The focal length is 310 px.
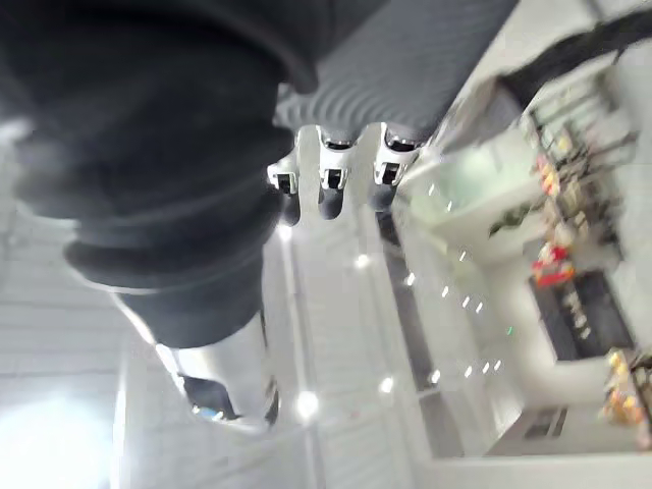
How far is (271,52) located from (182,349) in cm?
7.9

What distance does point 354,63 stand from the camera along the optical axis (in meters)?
0.07

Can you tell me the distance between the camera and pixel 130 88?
42 millimetres

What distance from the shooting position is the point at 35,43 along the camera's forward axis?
1.22 inches

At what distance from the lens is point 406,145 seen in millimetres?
128

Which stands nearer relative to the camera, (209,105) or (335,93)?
(209,105)

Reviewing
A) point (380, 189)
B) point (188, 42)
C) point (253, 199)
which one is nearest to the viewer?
point (188, 42)

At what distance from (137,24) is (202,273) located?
0.152 ft

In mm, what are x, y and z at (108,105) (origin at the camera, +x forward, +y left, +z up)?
(42, 28, 20)

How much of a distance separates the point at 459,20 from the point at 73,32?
0.06 m

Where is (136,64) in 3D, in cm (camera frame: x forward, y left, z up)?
(4.0, 2.4, 2.5)

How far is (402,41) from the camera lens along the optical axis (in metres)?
0.06

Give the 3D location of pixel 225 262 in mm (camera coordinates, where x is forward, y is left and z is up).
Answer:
(70, 21, -2)

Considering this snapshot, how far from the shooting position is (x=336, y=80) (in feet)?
0.23

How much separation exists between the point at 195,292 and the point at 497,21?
0.284 ft

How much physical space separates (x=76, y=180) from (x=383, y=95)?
0.07 meters

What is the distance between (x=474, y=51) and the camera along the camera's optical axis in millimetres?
60

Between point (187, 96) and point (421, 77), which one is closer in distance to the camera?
point (187, 96)

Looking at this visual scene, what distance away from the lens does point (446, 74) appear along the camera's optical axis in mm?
65

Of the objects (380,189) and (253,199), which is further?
(380,189)

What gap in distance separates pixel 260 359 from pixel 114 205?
74 mm

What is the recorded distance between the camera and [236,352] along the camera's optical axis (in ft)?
0.32

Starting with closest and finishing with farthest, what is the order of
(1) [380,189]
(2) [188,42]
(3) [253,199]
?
(2) [188,42] → (3) [253,199] → (1) [380,189]
